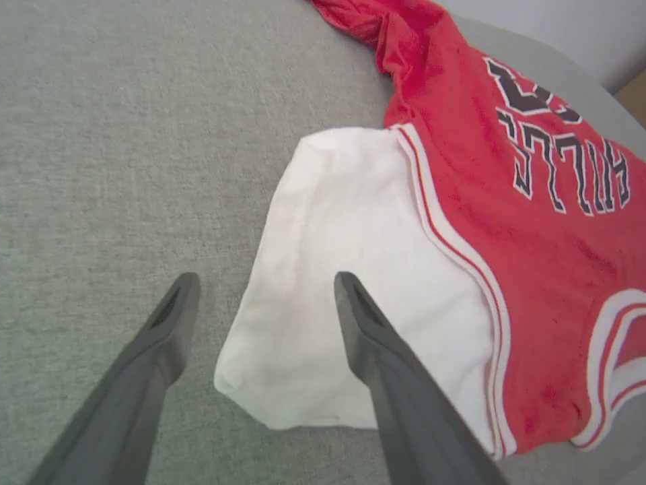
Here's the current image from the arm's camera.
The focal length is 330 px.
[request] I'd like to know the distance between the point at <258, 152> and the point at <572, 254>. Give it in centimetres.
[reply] 20.6
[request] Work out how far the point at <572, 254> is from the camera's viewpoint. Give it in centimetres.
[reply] 22.5
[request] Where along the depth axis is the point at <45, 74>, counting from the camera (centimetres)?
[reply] 14.1
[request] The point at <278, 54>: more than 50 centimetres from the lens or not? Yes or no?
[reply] no
